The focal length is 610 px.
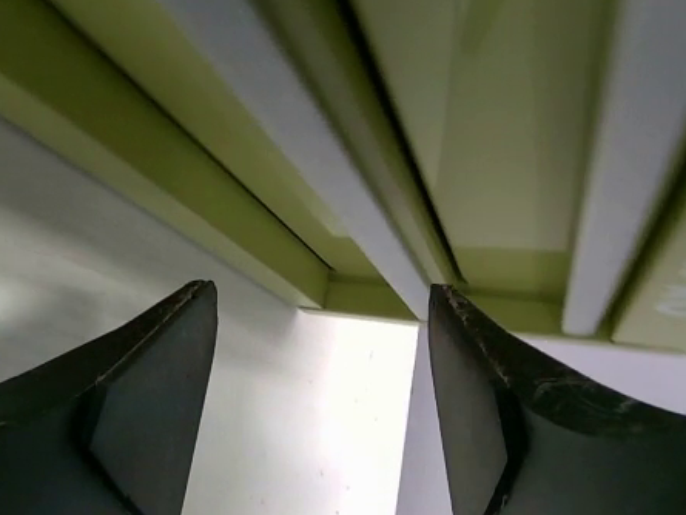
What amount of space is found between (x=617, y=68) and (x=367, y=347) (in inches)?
14.52

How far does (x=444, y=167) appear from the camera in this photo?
158 millimetres

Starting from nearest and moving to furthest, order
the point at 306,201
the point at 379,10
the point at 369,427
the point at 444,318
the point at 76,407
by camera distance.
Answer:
the point at 76,407, the point at 379,10, the point at 444,318, the point at 306,201, the point at 369,427

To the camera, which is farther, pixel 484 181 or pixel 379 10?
pixel 484 181

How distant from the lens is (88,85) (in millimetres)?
134

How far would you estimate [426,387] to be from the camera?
637 mm

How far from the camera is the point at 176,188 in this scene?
0.17 metres

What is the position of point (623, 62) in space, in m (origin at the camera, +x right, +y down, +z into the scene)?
(0.038, -0.027, 0.081)

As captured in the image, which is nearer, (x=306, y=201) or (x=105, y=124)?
(x=105, y=124)

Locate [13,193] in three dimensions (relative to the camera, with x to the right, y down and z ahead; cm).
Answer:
(-7.7, -1.5, 14.0)

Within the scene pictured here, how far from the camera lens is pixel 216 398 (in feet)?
0.78

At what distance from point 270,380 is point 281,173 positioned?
0.421 ft

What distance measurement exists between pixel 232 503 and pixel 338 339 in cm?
13.6

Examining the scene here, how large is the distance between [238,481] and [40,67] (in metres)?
0.20

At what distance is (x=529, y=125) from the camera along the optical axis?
127 millimetres

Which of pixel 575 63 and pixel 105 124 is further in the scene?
pixel 105 124

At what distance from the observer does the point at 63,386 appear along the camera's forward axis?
83 mm

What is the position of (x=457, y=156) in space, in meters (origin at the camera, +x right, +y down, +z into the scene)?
(0.028, -0.025, 0.150)

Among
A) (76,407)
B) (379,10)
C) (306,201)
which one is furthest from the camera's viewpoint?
(306,201)

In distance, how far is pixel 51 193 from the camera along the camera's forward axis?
15.1cm

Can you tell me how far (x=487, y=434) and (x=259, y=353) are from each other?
7.69 inches

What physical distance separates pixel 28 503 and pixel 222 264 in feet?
0.56

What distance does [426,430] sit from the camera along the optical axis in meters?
0.62
